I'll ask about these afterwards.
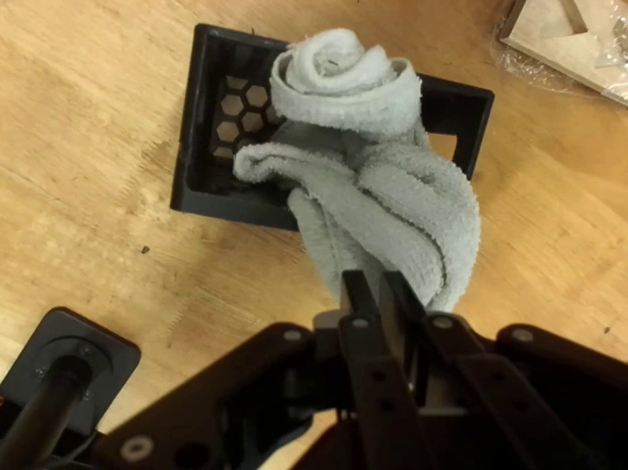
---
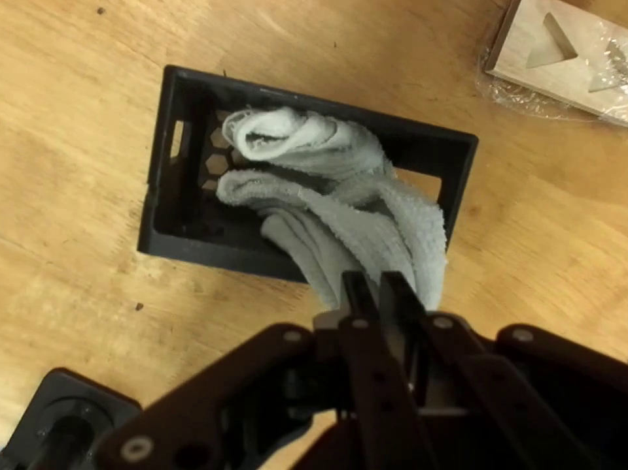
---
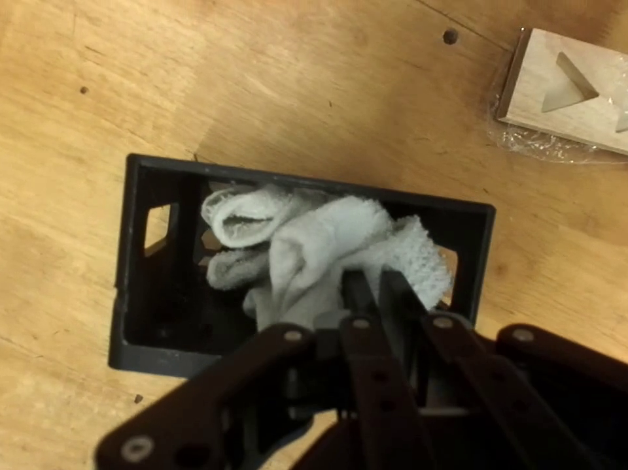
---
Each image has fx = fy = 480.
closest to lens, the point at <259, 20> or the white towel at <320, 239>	The white towel at <320, 239>.
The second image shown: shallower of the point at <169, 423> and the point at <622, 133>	The point at <169, 423>.
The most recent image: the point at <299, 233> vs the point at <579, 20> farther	The point at <579, 20>.
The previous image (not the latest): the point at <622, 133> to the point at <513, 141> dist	8 cm.
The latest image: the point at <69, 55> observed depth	28 cm.
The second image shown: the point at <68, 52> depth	30 cm.
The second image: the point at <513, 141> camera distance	35 cm.
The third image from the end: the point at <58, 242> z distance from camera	33 cm.
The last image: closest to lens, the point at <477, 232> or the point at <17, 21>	The point at <477, 232>.
